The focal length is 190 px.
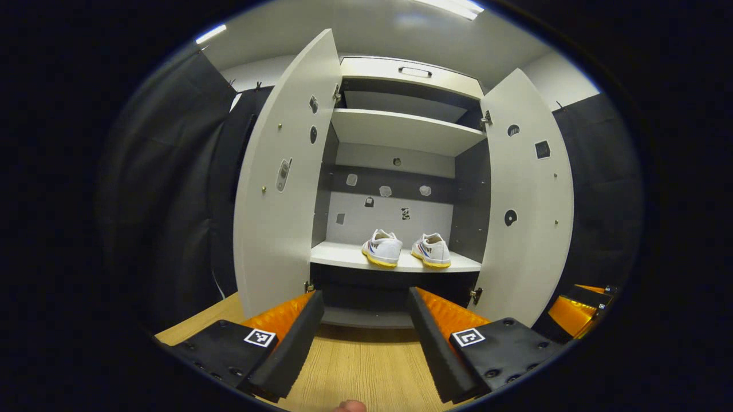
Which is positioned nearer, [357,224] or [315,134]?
[315,134]

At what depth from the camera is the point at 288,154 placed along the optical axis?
0.845ft

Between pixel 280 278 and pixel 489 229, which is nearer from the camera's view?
pixel 280 278

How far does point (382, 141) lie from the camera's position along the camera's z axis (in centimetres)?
67.7

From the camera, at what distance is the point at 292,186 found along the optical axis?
0.967 feet

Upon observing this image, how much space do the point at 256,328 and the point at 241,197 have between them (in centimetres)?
15.3

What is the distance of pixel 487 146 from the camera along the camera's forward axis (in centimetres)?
44.6

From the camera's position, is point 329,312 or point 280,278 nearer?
point 280,278

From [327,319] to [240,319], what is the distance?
35.0 centimetres

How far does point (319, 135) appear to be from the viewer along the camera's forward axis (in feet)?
1.281

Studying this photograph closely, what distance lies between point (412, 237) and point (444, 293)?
0.296m

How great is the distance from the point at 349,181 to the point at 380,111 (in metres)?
0.339

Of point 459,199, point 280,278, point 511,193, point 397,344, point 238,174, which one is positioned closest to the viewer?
point 280,278

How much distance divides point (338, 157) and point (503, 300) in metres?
0.786

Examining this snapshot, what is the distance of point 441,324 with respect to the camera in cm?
8.1

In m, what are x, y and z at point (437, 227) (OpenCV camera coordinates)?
(0.301, 0.087, 0.720)

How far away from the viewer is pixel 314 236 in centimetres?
52.2

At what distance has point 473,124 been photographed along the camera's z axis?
50.2cm

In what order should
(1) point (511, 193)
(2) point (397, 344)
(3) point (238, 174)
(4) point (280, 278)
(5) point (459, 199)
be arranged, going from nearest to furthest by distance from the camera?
1. (4) point (280, 278)
2. (1) point (511, 193)
3. (2) point (397, 344)
4. (5) point (459, 199)
5. (3) point (238, 174)

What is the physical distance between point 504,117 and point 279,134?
0.532 m

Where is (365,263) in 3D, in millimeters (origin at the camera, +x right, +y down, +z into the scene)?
(0, 152, 433)

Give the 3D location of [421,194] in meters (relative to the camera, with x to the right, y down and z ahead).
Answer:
(0.227, -0.066, 0.721)

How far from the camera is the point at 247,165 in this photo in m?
0.168
